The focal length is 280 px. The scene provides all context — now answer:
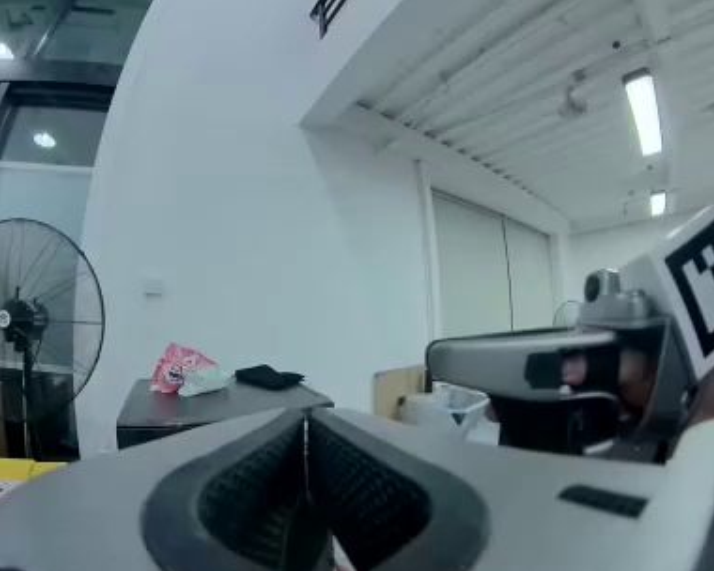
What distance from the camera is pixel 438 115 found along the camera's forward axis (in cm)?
205.8

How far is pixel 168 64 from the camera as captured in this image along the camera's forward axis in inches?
46.14

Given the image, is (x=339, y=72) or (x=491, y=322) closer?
(x=339, y=72)

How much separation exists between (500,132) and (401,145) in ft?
3.18

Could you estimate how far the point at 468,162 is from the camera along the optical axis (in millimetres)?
2732

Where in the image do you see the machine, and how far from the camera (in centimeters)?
(207, 410), 67.2 centimeters

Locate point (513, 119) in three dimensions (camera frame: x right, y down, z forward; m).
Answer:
(1.356, -1.335, 2.062)

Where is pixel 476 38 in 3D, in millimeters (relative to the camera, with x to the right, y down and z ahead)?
(772, -1414, 1309)

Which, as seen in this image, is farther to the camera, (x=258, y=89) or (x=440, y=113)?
(x=440, y=113)

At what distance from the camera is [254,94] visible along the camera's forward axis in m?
1.50

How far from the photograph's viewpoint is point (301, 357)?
5.192ft

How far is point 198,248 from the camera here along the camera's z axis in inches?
50.34

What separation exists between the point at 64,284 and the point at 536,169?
4.14 meters

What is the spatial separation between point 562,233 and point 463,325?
3240 mm

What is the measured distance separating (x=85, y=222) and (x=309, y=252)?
121.4 cm

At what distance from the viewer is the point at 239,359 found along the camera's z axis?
4.508ft

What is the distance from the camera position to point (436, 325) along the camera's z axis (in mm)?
2229

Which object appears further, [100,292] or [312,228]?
[312,228]
